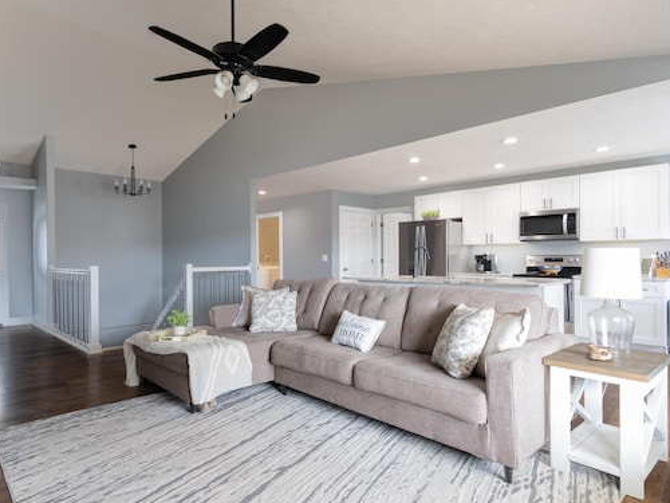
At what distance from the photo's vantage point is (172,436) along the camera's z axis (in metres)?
2.61

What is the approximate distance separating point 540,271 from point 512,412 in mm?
4236

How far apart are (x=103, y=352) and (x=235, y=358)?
257 centimetres

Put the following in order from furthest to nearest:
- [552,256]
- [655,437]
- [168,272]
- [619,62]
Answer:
[168,272] → [552,256] → [619,62] → [655,437]

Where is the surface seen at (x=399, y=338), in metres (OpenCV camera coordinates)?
(0.49, 0.66, 3.18)

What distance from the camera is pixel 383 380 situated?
2.59m

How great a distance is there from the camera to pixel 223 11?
3064 millimetres

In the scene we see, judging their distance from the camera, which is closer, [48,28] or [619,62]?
[619,62]

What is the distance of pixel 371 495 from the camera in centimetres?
201

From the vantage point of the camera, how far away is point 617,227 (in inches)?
202

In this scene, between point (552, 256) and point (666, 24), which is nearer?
point (666, 24)

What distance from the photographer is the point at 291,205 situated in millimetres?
7639

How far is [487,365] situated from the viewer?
2206 millimetres

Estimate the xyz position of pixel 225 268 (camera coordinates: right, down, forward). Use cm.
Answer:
(-152, 24, 568)

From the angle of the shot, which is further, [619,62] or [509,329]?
[619,62]

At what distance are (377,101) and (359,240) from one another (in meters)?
3.18

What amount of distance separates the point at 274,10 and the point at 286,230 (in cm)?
506

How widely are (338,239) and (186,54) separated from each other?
11.5ft

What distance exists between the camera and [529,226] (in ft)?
18.9

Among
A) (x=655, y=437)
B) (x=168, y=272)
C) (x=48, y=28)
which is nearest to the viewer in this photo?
(x=655, y=437)

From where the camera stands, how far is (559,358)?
2.29 metres

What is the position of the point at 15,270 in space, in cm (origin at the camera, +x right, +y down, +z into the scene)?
(-542, 32, 678)

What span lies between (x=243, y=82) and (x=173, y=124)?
14.7 feet
